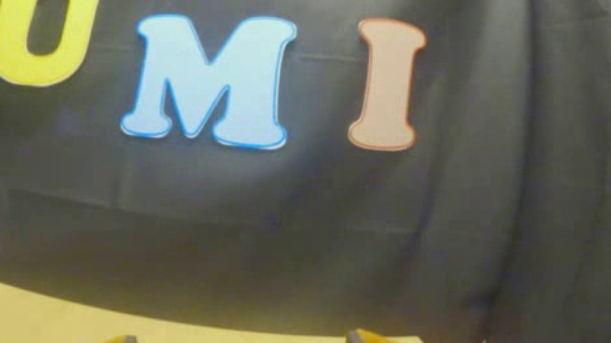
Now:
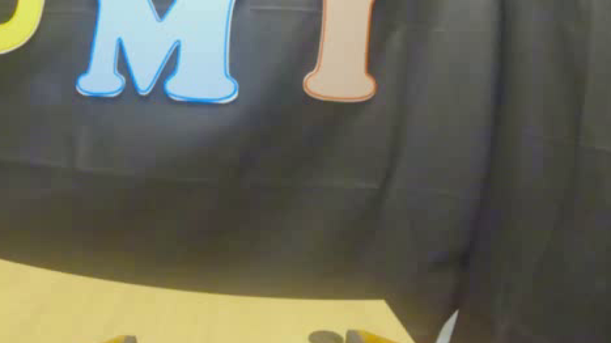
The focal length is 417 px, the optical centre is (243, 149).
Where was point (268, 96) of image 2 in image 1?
[314, 144]
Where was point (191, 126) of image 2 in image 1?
[237, 171]
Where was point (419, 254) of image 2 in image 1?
[449, 295]
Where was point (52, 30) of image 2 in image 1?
[97, 66]
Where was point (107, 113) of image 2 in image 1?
[152, 154]
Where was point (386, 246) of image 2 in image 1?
[419, 288]
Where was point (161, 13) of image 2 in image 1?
[210, 57]
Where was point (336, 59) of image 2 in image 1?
[380, 109]
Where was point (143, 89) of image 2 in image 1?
[190, 132]
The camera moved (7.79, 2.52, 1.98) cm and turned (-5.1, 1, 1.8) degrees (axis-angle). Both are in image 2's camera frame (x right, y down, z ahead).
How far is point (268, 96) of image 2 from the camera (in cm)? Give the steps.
In image 1: (314, 144)
Lens distortion: too large to triangulate
Estimated depth ~ 79.8 cm
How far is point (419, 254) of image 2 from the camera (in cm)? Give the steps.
In image 1: (449, 295)
Lens distortion: too large to triangulate
Estimated depth ~ 79.5 cm
